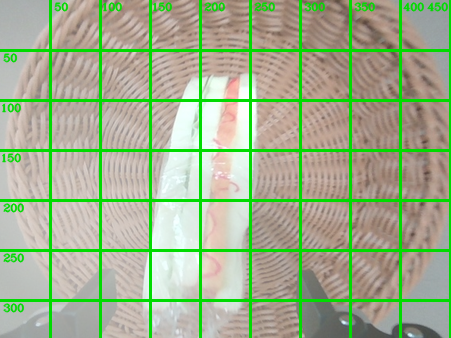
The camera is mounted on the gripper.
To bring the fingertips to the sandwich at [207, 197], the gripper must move 0.000 meters to the left, 0.042 meters up and 0.003 meters forward.
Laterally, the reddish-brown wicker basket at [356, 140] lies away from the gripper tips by 0.108 meters to the right.
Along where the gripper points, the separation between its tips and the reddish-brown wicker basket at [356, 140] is 0.083 meters.
